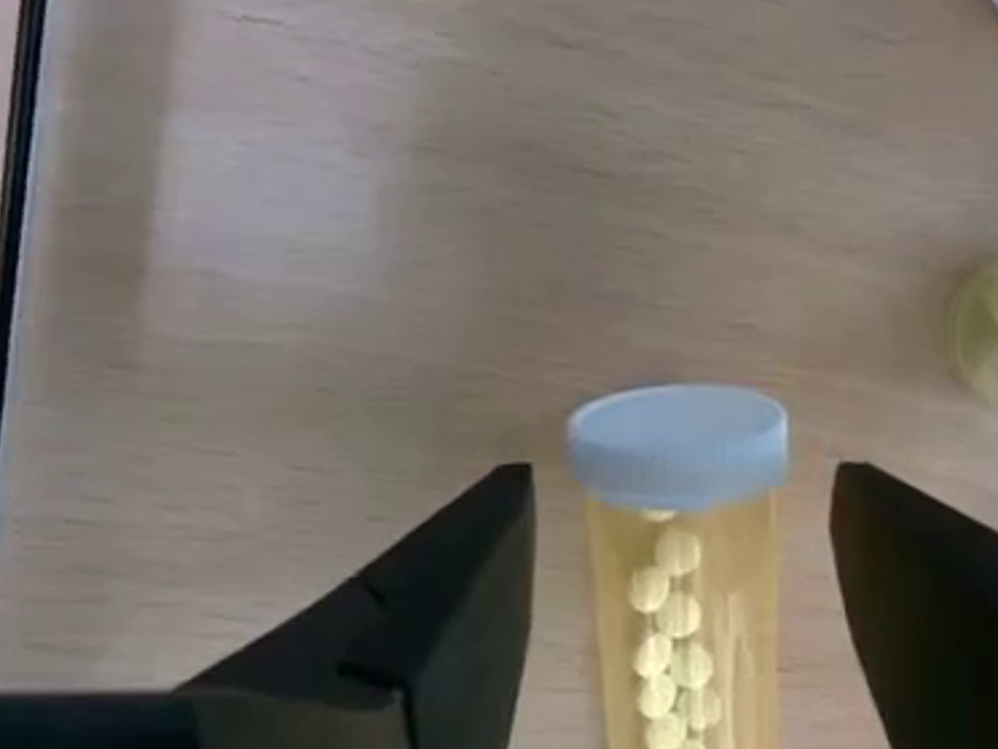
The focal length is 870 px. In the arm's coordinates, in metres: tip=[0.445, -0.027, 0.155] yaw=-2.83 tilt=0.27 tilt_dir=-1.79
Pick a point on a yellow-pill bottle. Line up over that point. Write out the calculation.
Yellow-pill bottle: pixel (677, 637)
Spot straight below the gripper: (705, 512)
Offset right in the image ≈ -0.003 m
Offset up in the image ≈ -0.018 m
Image right, in the arm's axes = (cos(yaw), sin(yaw)) = (cos(-2.83), sin(-2.83)) = (-0.952, -0.307)
Image up, in the arm's axes = (-sin(yaw), cos(yaw)) = (0.307, -0.952)
Move = offset right × image right + offset up × image up = -0.003 × (-0.952, -0.307) + (-0.018) × (0.307, -0.952) = (-0.003, 0.018) m
New position = tip + move = (0.445, -0.027) + (-0.003, 0.018) = (0.442, -0.009) m
Distance to move = √((-0.003)² + 0.018²) = 0.018 m
Lined up before the move (within 0.02 m)? 0.018 < 0.02, so yes
